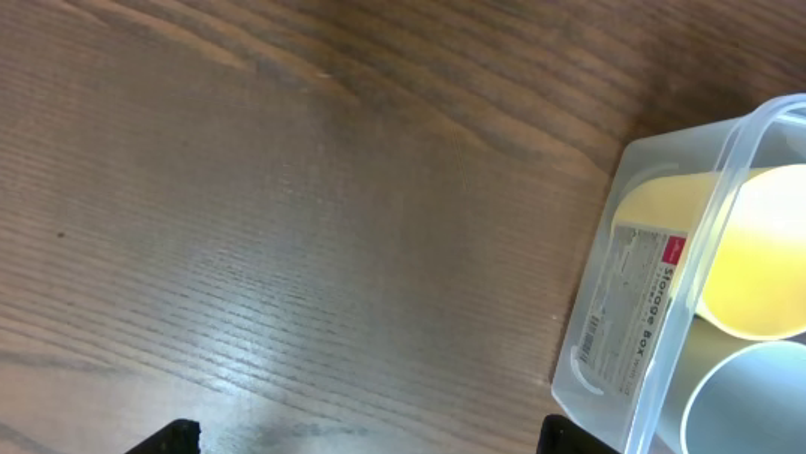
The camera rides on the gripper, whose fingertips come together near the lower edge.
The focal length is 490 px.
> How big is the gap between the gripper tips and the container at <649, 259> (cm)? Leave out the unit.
19.2
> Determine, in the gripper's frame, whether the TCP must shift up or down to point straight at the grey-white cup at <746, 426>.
down
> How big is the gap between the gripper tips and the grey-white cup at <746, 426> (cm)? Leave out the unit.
25.8
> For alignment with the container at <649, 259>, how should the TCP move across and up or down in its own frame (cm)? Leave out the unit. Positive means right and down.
(13.6, 2.3)
